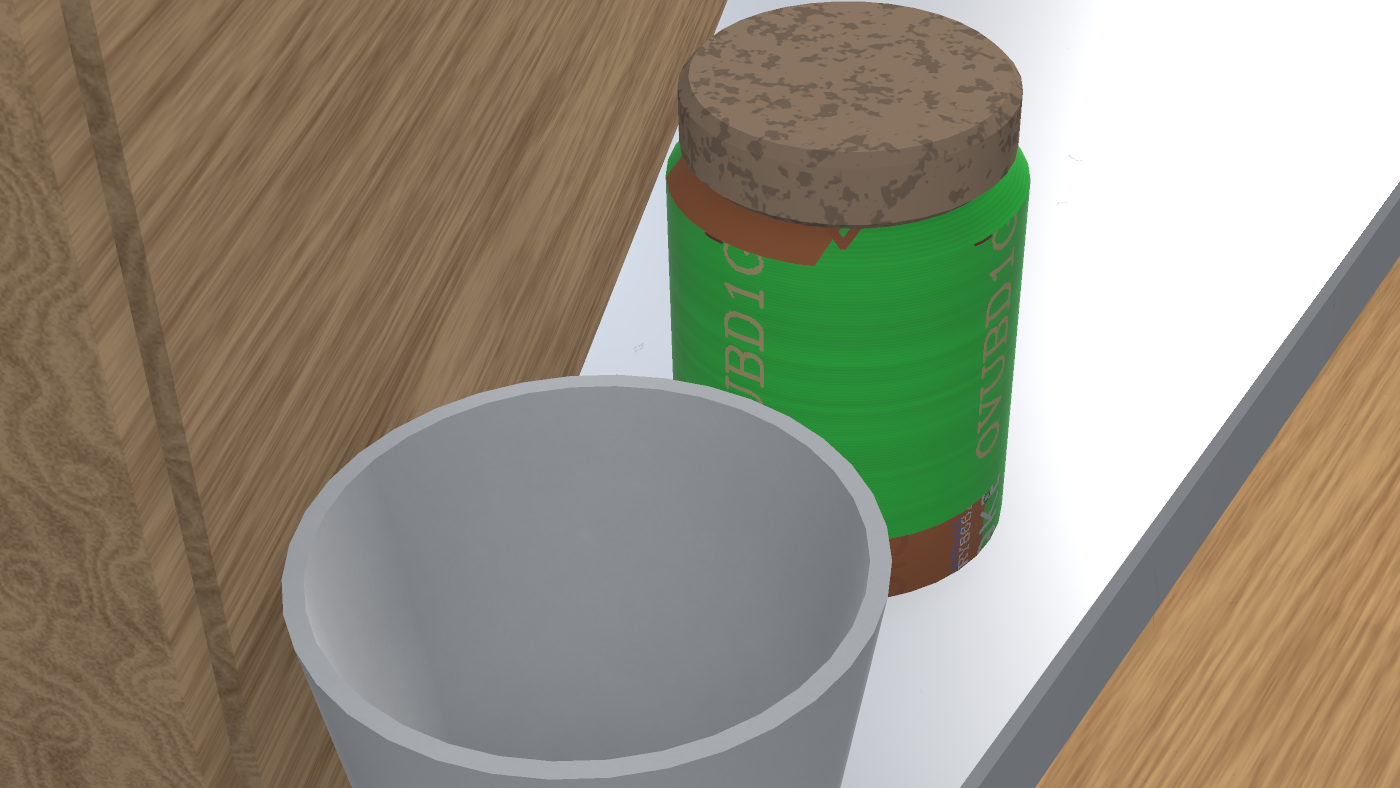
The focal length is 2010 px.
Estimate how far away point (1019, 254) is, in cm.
36.5
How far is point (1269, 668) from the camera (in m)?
1.44
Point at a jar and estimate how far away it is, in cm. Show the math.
Position in the image: (859, 252)
Endpoints: (669, 280), (1018, 311)
Size in pixels = sqrt((1018 - 669)^2 + (311 - 280)^2) = 350 px
True size: about 6.4 cm
Distance = focal length * true size / size in pixels = 2010 * 6.4 / 350 = 36.8 cm
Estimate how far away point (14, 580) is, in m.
0.25
